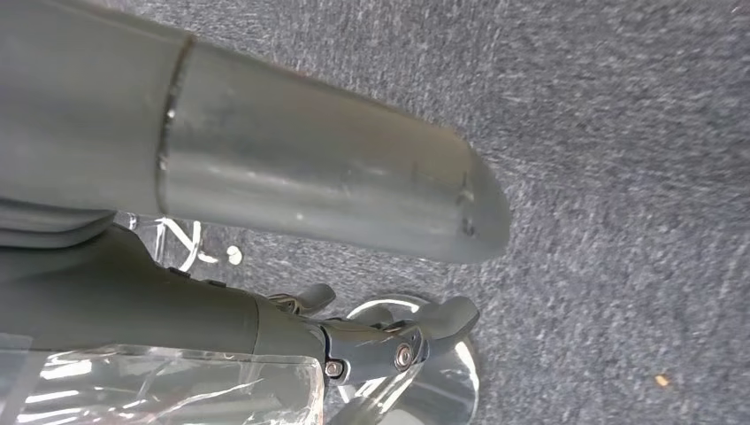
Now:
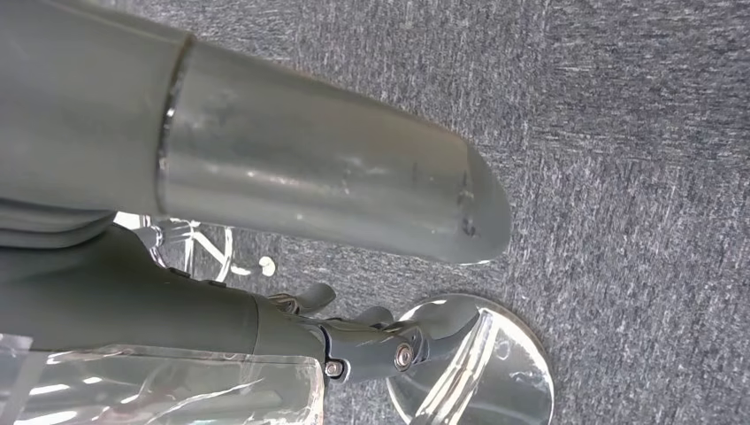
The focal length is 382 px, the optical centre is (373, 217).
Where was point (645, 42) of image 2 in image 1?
[576, 83]
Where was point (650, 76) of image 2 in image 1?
[578, 113]
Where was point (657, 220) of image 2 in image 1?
[576, 242]
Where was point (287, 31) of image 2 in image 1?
[264, 35]
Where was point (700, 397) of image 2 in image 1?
[600, 401]
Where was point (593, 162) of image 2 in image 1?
[526, 185]
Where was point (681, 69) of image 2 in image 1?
[603, 110]
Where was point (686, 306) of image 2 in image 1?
[595, 321]
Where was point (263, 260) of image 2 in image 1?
[230, 249]
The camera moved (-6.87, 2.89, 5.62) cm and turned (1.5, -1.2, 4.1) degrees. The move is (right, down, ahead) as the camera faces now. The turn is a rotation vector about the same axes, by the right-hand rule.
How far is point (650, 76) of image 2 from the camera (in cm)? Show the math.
Match in image 1: (578, 113)
Lens distortion: small
Corrected for the turn = (578, 113) rotated by (-1.5, 1.2, -4.1) degrees = (579, 108)
Parallax in x = 579 − 650 = -71 px
Pixels from centre = 579 − 373 = 206 px
Depth = (focal length × move right − pixels from centre × move ahead) / parallax = (382 × (-6.87) − 206 × 5.62) / (-71) = (-2624.34 − 1157.72) / (-71) = -3782.06 / (-71) = 53.3 cm
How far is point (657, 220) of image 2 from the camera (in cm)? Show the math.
Match in image 1: (576, 242)
Lens distortion: small
Corrected for the turn = (576, 242) rotated by (-1.5, 1.2, -4.1) degrees = (588, 237)
Parallax in x = 588 − 657 = -69 px
Pixels from centre = 588 − 373 = 215 px
Depth = (focal length × move right − pixels from centre × move ahead) / parallax = (382 × (-6.87) − 215 × 5.62) / (-69) = (-2624.34 − 1208.3) / (-69) = -3832.64 / (-69) = 55.5 cm
